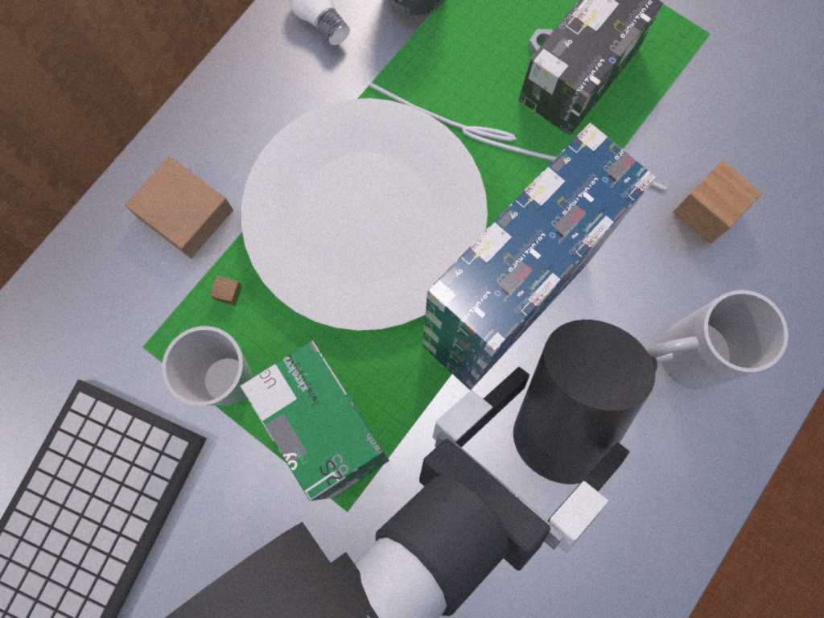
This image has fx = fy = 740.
- Quick one: depth of the plate at column 360, row 212? [m] Digits only.
= 0.73
- I'm trying to figure out how much farther back the box at column 585, row 58 is than the mug at column 582, row 398. Any idea? [m] Digits only.
= 0.15
- Is the bulb at column 322, row 18 nearer than 1 metre to the camera or not? Yes or no?
= yes
- Camera-to-point at column 207, row 249 range? [m] Digits only.
= 0.72
- Could you estimate how far the point at column 100, row 360 is from the camera? [m] Digits only.
= 0.70
- Can you tell how far the point at column 745, row 577 is from the camera? [m] Digits only.
= 1.35
- Let me know the depth of the point at column 527, row 363. [m] Digits only.
= 0.70
- Depth to the point at column 20, row 285, please. [m] Digits only.
= 0.71
